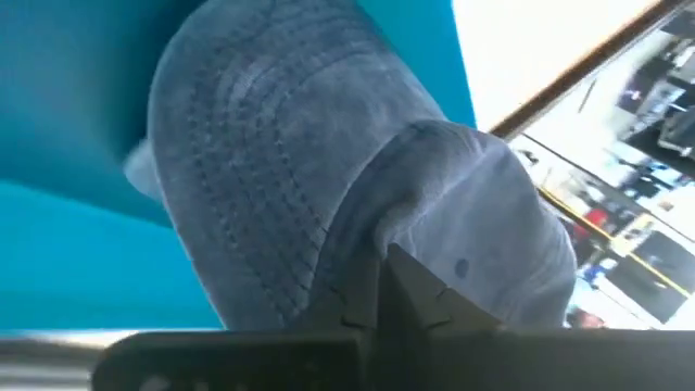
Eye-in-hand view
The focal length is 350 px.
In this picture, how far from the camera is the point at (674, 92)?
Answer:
about 3587 mm
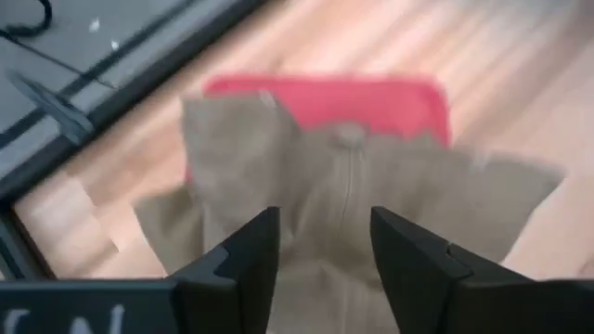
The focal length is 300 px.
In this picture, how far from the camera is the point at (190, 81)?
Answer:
about 317 mm
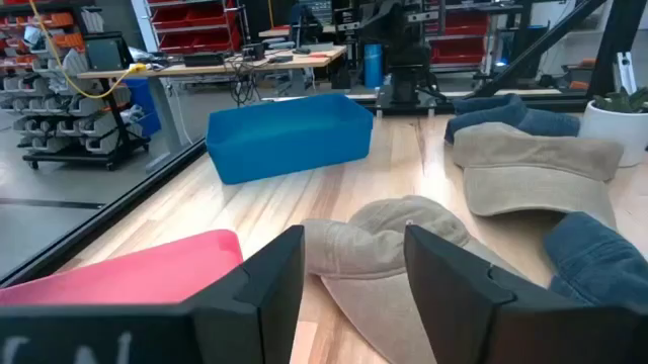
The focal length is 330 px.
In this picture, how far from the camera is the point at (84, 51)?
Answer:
about 2422 mm
